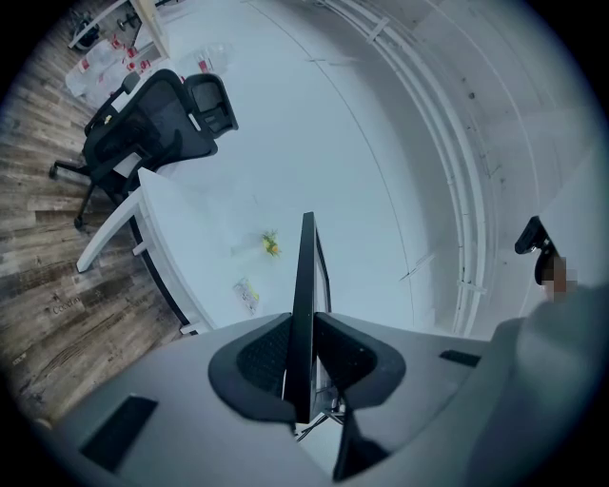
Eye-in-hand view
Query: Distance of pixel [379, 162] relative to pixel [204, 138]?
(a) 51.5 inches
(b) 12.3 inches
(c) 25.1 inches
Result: a
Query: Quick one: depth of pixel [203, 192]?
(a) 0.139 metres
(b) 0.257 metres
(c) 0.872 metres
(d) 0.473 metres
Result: c
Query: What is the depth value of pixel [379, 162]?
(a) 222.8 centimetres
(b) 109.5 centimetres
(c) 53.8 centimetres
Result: b
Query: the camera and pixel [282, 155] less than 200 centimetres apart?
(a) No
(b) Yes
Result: b
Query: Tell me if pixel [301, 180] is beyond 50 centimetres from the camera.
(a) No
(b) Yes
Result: b
